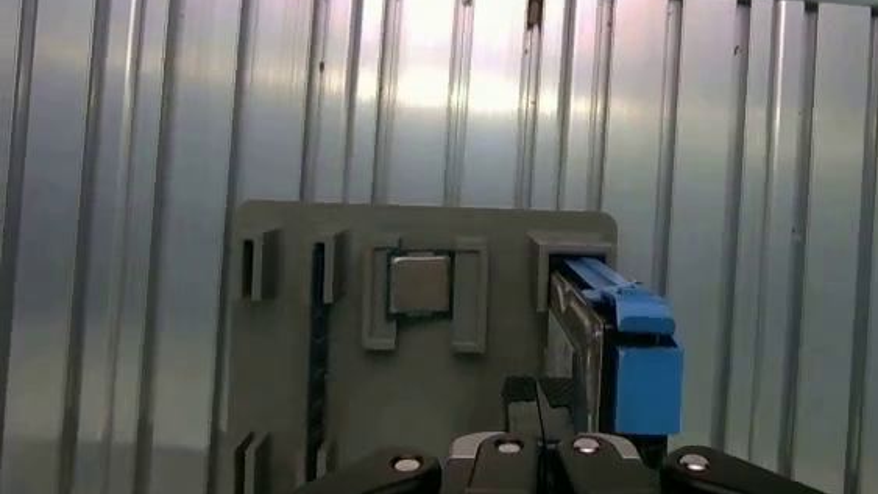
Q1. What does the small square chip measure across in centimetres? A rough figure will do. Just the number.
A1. 3

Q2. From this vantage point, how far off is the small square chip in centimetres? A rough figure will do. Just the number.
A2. 33

